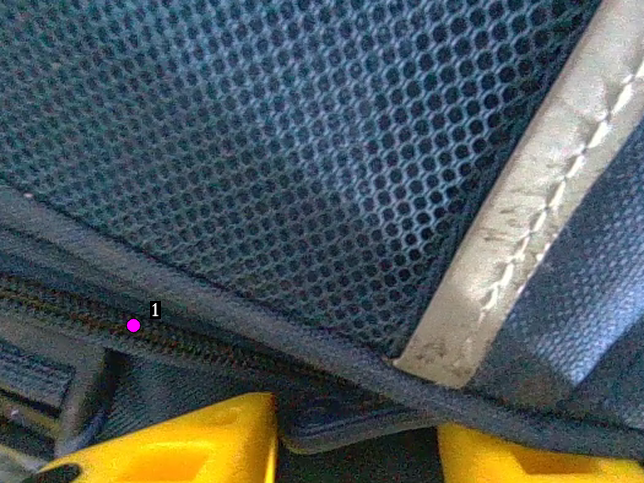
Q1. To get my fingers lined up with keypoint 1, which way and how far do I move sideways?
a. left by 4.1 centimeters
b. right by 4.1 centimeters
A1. a. left by 4.1 centimeters

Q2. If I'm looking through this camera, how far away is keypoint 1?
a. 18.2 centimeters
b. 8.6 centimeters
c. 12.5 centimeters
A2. b. 8.6 centimeters

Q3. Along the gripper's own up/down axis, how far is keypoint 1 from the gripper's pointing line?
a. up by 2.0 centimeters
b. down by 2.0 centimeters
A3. a. up by 2.0 centimeters

